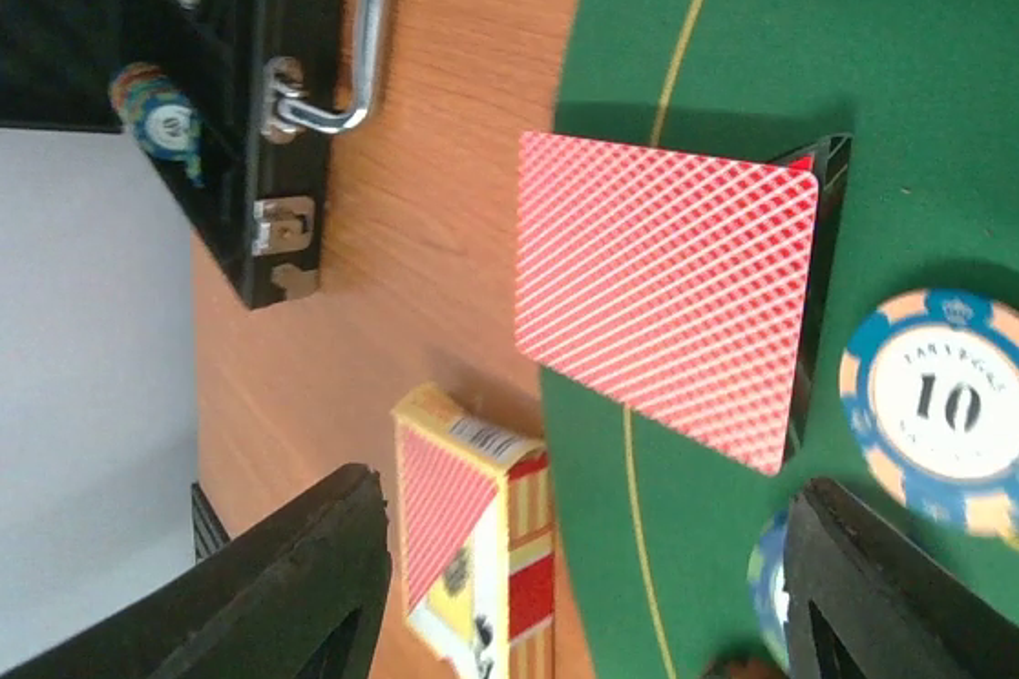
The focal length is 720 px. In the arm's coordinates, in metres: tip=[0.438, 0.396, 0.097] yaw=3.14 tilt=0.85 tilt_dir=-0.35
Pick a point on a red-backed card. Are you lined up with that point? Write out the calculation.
Red-backed card: at (663, 260)
Spot straight below the gripper: (844, 389)
Error right in the picture ≈ -0.043 m
Error up in the picture ≈ 0.021 m
Picture right, in the arm's axes = (cos(yaw), sin(yaw)) = (cos(3.14), sin(3.14)) = (-1.000, 0.002)
Picture up, in the arm's axes = (-sin(yaw), cos(yaw)) = (-0.002, -1.000)
Move = error right · picture right + error up · picture up = -0.043 · (-1.000, 0.002) + 0.021 · (-0.002, -1.000) = (0.043, -0.021) m
Goal = tip + move = (0.438, 0.396) + (0.043, -0.021) = (0.481, 0.375) m
Distance to move = √(0.043² + (-0.021)²) = 0.048 m
Lined up (within 0.02 m)? 0.048 ≥ 0.02, so no
